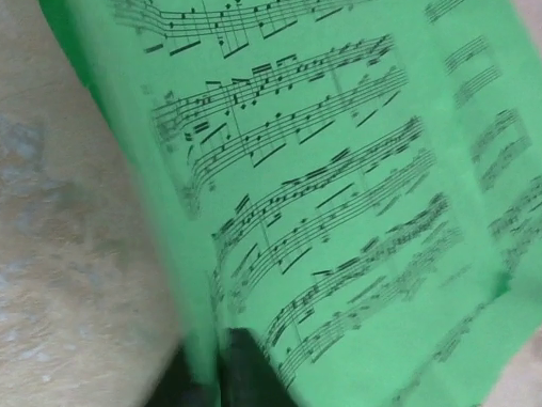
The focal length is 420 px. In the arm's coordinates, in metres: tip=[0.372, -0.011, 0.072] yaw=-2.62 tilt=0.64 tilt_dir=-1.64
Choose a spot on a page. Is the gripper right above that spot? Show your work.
Page: pixel (336, 151)
Where the gripper would land: (157, 308)
Gap right in the image ~ 0.079 m
Gap up in the image ~ 0.062 m
Image right, in the arm's axes = (cos(yaw), sin(yaw)) = (cos(-2.62), sin(-2.62)) = (-0.867, -0.498)
Image up, in the arm's axes = (-sin(yaw), cos(yaw)) = (0.498, -0.867)
Move = gap right * image right + gap up * image up = 0.079 * (-0.867, -0.498) + 0.062 * (0.498, -0.867) = (-0.038, -0.093) m
New position = tip + move = (0.372, -0.011) + (-0.038, -0.093) = (0.334, -0.104) m
Distance to move = sqrt((-0.038)**2 + (-0.093)**2) = 0.100 m
Lined up (within 0.02 m)? 0.100 >= 0.02, so no
